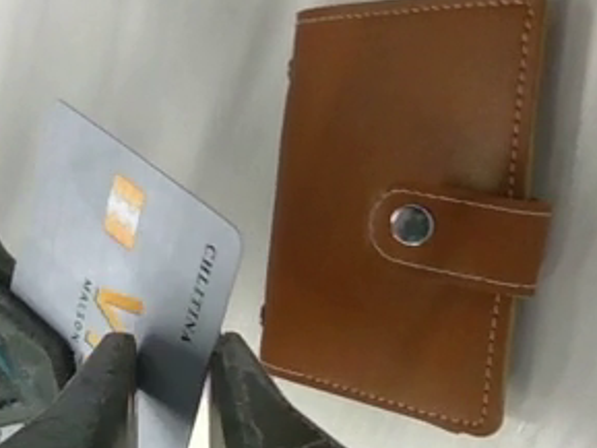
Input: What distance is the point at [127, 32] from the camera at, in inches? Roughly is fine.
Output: 13 in
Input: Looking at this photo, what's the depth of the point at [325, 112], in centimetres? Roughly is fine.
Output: 25 cm
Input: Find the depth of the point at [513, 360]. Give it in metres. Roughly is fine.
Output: 0.22 m
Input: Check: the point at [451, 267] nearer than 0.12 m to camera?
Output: no
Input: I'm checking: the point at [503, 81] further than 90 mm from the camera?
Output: yes
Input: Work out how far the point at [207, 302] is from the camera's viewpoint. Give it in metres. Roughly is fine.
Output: 0.14 m
